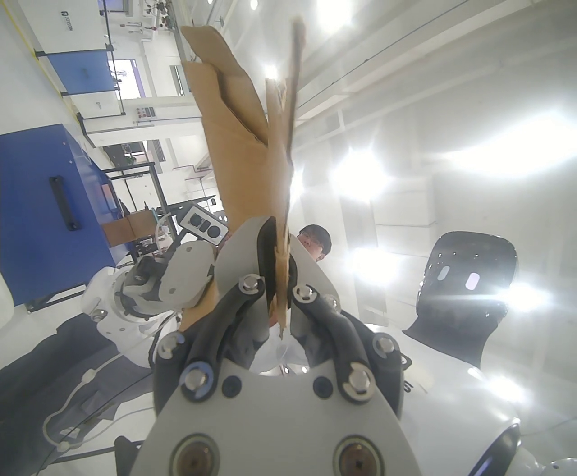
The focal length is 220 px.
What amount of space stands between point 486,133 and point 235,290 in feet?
17.462

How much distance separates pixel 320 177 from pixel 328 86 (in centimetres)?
224.9

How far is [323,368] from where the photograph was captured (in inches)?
2.65

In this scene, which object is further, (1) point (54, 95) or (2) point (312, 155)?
(2) point (312, 155)

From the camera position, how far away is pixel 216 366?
0.064 m

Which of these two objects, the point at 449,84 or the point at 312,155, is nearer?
the point at 449,84

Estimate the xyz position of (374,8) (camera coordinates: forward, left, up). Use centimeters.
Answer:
(350.2, -167.9, 407.0)

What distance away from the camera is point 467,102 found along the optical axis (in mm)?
3673

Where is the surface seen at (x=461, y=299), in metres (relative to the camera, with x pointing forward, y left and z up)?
(0.389, -0.340, -0.115)

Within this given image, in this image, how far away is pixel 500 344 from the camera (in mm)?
3011

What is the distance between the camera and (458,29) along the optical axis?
3266mm

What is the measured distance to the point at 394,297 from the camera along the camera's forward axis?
5.028m

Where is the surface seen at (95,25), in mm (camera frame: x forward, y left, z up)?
(2725, 2671, 3069)

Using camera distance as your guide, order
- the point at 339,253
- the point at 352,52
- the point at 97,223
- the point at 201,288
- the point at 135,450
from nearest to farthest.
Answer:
1. the point at 201,288
2. the point at 97,223
3. the point at 135,450
4. the point at 352,52
5. the point at 339,253

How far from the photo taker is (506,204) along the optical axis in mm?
3352

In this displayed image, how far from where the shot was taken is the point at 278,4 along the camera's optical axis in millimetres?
3847

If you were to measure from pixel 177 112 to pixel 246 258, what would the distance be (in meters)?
6.628

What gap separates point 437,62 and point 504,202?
2.925 meters

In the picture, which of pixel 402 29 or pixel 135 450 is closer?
pixel 135 450

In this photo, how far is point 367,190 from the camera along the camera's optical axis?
541.4 cm

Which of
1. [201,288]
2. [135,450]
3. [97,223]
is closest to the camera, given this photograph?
[201,288]

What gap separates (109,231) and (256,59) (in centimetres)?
606.5

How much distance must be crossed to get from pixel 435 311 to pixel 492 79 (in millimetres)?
5280
